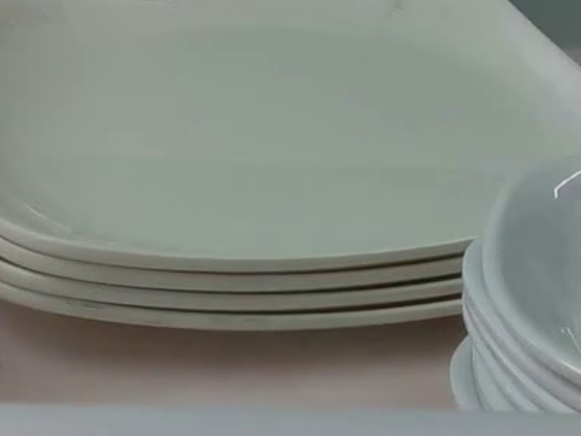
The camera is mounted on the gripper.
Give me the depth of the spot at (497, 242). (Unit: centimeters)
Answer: 33.3 cm.
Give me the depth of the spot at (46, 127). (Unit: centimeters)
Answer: 47.1 cm.
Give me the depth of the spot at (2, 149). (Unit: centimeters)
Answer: 44.3 cm.
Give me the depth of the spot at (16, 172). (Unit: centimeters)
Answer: 43.2 cm.
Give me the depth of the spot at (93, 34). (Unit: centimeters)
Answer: 53.7 cm.
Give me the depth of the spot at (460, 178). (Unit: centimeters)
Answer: 46.9 cm.
